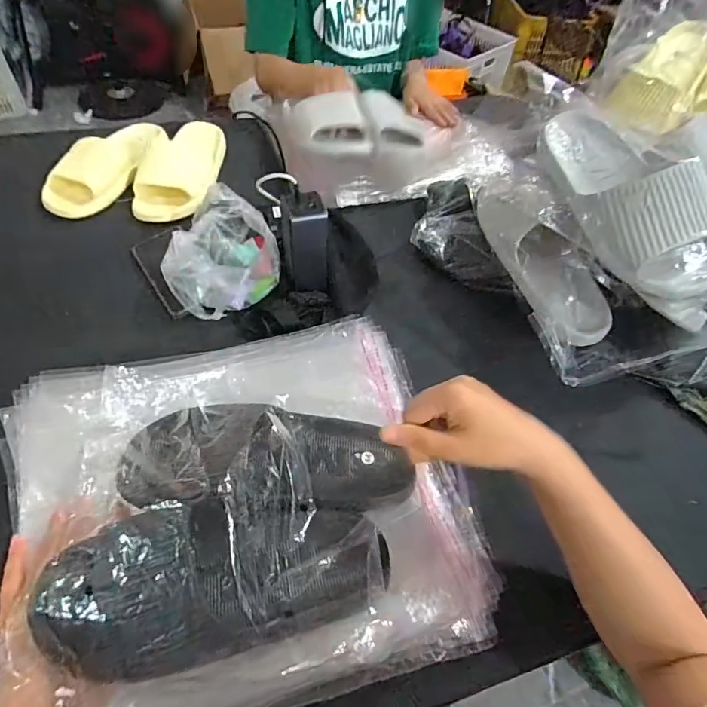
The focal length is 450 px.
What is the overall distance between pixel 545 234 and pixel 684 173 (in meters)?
0.139

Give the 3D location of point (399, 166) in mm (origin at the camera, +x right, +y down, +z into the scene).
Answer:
(74, -303, 743)

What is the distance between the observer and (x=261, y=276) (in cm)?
59.7

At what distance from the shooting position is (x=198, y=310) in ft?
1.868

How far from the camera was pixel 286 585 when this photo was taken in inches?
13.66

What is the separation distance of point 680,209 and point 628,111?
25.3cm

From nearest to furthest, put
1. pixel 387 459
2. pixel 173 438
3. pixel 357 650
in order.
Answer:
pixel 357 650 < pixel 173 438 < pixel 387 459

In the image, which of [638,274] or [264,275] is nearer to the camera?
[638,274]

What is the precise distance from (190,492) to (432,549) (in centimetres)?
21.8

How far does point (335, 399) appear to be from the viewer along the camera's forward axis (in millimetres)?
481

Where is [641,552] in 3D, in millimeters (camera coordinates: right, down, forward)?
(224, 156, 349)

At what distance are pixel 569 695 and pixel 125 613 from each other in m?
1.124

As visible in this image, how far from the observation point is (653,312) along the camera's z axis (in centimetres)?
50.5

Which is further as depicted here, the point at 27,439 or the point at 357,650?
the point at 27,439

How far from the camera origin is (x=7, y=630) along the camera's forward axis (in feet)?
1.067

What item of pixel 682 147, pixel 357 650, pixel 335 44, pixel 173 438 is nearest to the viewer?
pixel 357 650

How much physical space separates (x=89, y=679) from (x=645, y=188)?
2.106 feet

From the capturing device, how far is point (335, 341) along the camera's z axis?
516 mm

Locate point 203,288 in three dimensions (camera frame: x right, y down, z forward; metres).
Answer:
(-0.189, -0.081, 0.567)

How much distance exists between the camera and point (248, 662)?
12.23 inches

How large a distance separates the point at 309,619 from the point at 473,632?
13.8 centimetres

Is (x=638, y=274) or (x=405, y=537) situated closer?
(x=405, y=537)

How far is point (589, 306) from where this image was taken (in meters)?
0.540
